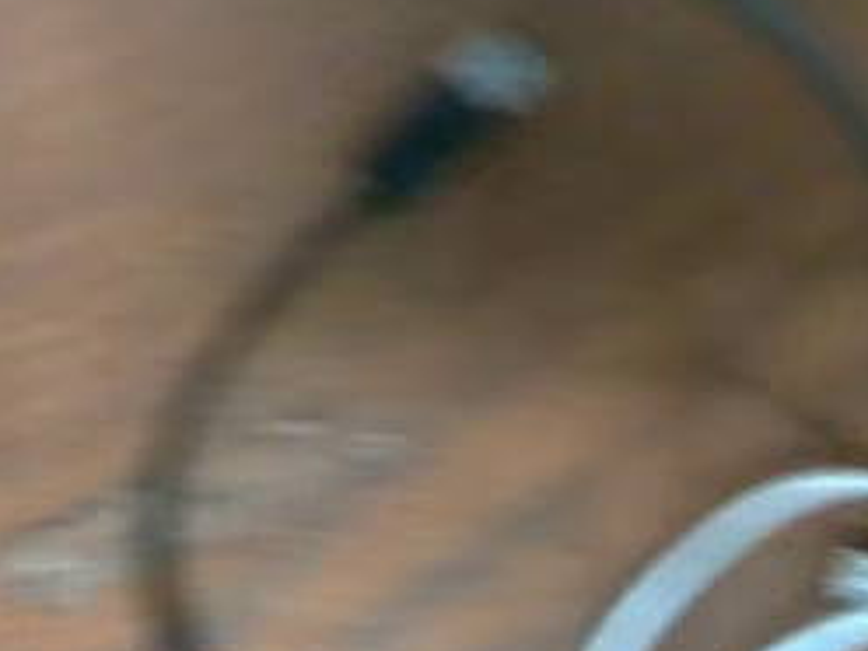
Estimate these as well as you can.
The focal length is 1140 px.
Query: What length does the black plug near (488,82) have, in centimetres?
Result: 4.3 cm
